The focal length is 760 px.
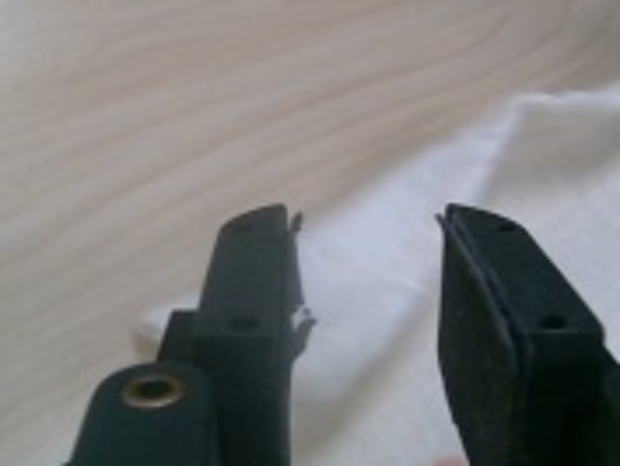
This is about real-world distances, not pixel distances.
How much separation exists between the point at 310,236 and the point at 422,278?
0.04m

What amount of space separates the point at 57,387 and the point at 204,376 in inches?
4.51

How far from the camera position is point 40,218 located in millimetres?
202

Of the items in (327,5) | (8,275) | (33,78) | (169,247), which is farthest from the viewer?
(327,5)

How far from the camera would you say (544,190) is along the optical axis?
284 millimetres

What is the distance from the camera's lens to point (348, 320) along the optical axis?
0.21m

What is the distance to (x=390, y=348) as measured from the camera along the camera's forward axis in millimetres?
214

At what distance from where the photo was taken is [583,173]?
0.983 feet

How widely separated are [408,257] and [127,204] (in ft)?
0.28

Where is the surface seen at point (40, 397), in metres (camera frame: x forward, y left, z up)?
(0.173, 0.062, -0.038)

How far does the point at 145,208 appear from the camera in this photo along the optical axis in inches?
8.51

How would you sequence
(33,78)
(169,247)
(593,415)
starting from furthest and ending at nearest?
(33,78) > (169,247) > (593,415)

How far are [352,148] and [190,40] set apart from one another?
7.0cm

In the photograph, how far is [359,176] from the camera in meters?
0.26

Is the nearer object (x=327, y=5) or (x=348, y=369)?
(x=348, y=369)

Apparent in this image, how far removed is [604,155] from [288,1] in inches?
5.62

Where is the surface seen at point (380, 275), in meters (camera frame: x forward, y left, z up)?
(0.230, -0.021, -0.013)

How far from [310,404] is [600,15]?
29.4 cm

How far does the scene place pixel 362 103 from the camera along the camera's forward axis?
280 millimetres

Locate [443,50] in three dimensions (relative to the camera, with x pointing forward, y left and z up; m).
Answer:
(0.322, -0.056, 0.077)

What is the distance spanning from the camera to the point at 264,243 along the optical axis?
98 mm

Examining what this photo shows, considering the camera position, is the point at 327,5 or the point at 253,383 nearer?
the point at 253,383

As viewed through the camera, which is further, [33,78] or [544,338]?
[33,78]
